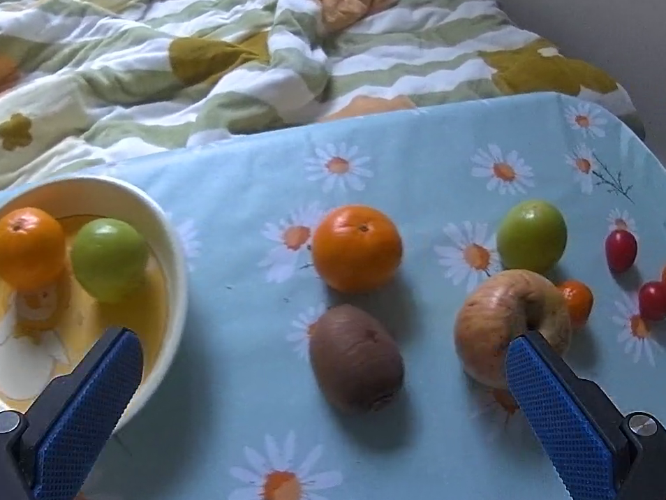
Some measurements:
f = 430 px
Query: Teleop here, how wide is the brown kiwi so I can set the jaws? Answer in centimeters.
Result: ~4.7 centimetres
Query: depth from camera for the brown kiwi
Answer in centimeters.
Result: ~22.1 centimetres
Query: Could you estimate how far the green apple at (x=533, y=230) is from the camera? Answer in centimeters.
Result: ~26.5 centimetres
